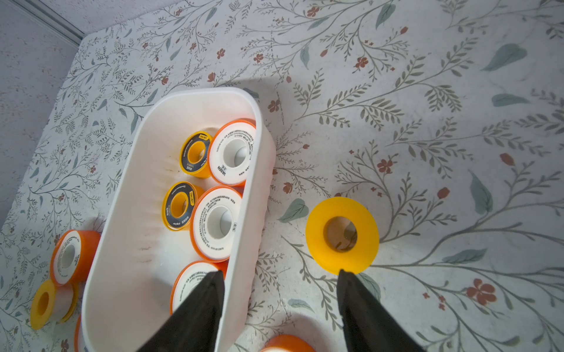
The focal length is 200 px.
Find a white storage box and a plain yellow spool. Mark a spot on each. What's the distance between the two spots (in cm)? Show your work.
White storage box: pixel (143, 253), depth ≈ 24.0 cm
Plain yellow spool: pixel (353, 260), depth ≈ 15.5 cm
Difference across the image ≈ 22.5 cm
Depth difference = 24.0 − 15.5 = 8.5 cm
Total distance = √(difference across the image² + depth difference²) = √(22.5² + 8.5²) = 24.1 cm
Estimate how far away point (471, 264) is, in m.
0.149
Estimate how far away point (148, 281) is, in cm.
24.1
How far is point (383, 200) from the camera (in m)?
0.180
